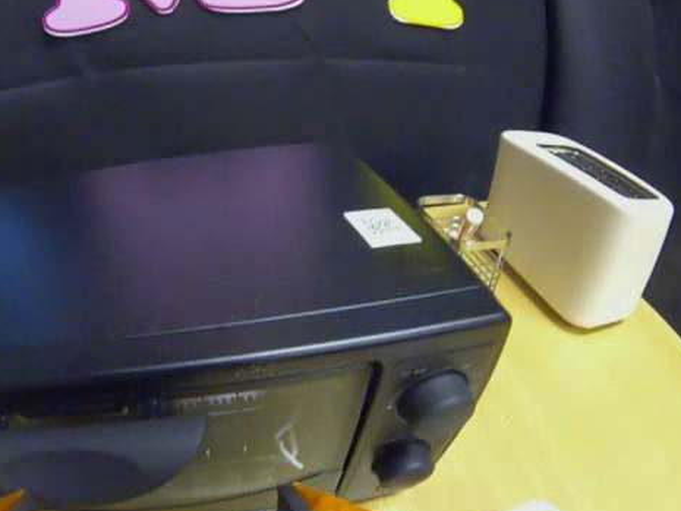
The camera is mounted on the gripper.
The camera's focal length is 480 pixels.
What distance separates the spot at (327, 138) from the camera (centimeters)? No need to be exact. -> The spot at (327, 138) sits about 75 centimeters away.
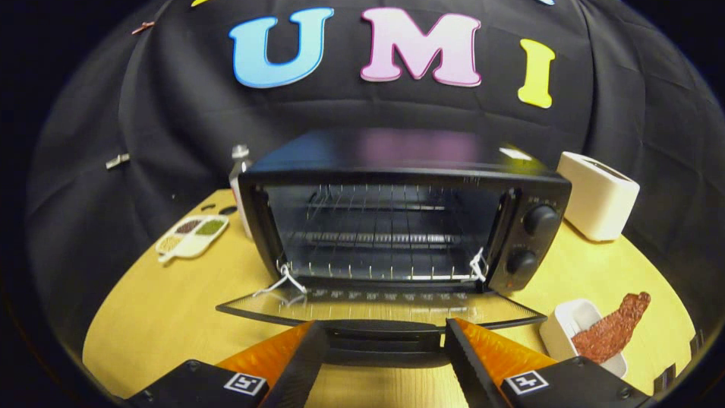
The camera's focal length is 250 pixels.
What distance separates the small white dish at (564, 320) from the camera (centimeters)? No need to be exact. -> The small white dish at (564, 320) sits about 19 centimeters away.
